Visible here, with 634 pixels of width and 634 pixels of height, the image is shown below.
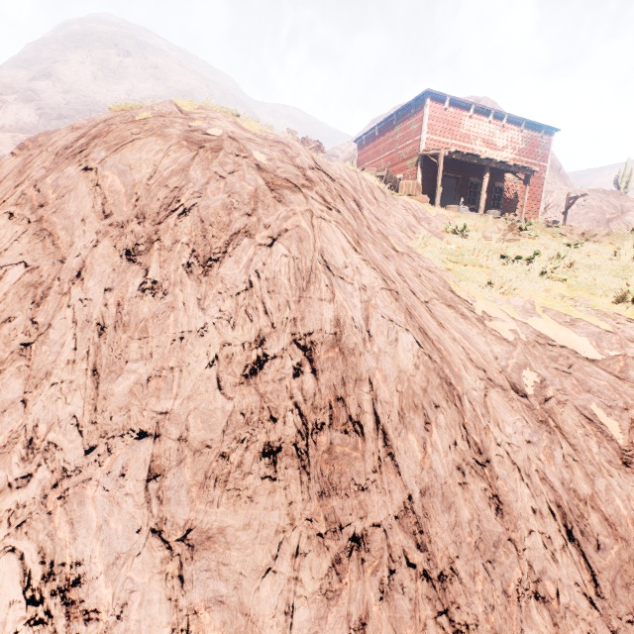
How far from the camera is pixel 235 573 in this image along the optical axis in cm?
236

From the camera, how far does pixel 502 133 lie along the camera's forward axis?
1906cm

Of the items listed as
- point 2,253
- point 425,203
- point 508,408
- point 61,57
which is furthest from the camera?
point 61,57

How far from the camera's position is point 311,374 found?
2.80 m

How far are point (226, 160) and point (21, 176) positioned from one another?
3.26 metres

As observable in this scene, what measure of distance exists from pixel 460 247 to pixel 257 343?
715 centimetres

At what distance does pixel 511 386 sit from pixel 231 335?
307cm

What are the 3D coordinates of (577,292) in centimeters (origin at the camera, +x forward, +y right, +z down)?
(531, 435, -41)

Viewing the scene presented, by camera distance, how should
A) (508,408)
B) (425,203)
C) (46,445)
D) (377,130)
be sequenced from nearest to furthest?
(46,445) < (508,408) < (425,203) < (377,130)

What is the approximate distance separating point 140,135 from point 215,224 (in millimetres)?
2356

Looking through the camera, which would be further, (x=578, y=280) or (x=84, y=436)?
(x=578, y=280)

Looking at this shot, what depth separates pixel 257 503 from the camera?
2.49m

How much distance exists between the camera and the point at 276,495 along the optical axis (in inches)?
98.9

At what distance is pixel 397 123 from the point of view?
19406mm

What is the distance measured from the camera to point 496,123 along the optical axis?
1878cm

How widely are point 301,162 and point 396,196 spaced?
7.21 m

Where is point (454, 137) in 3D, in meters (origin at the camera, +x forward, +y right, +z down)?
(17.94, 7.76, -10.17)

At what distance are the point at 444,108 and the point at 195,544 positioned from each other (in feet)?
70.3

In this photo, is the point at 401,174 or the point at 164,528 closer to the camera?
the point at 164,528

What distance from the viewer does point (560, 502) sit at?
285cm

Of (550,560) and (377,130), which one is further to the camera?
(377,130)

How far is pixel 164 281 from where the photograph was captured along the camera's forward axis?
311 cm

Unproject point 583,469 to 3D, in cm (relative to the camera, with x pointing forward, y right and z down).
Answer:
(307, 259, 147)
